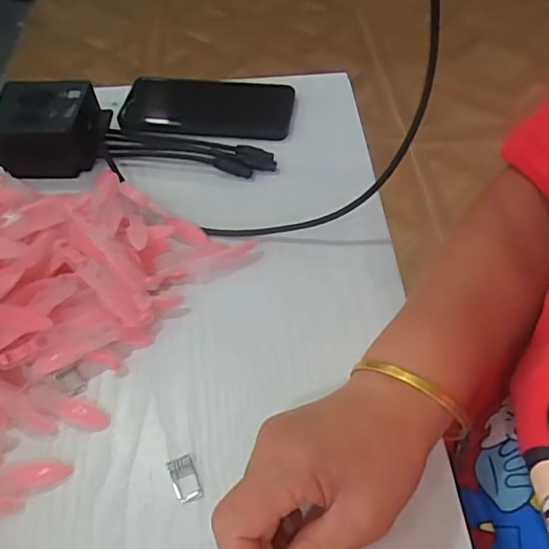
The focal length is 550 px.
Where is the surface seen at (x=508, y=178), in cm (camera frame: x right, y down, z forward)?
(15.1, -6.2, 35.6)

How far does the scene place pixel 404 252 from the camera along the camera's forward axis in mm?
1506

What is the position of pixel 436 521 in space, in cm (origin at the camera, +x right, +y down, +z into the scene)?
(8.6, 13.1, 29.1)

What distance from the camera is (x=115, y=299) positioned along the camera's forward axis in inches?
13.99

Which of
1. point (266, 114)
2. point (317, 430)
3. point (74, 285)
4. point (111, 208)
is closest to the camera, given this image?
point (317, 430)

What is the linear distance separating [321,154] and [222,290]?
0.18 m

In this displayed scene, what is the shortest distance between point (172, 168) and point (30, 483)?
0.883 ft

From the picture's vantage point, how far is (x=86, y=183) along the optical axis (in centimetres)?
47.0

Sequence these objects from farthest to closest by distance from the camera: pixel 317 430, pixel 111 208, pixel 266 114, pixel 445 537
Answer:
pixel 266 114 > pixel 111 208 > pixel 445 537 > pixel 317 430

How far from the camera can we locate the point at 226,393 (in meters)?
0.34

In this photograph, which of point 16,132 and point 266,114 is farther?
point 266,114

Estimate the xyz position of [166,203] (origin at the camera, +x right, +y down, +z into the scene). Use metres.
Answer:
(-0.089, -0.058, 0.450)

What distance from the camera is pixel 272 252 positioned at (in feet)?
1.35

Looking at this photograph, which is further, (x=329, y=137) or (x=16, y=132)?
(x=329, y=137)

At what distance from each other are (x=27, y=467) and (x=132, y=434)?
2.38 inches

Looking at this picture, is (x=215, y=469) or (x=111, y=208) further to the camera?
(x=111, y=208)

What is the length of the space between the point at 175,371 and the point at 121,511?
0.09m

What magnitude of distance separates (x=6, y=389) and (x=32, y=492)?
0.205ft

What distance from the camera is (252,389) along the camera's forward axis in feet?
1.12

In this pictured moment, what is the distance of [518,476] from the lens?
0.31 metres

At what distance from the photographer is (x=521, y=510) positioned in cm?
29.7

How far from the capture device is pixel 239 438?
1.058 ft

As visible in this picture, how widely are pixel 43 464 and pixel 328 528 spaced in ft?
0.56
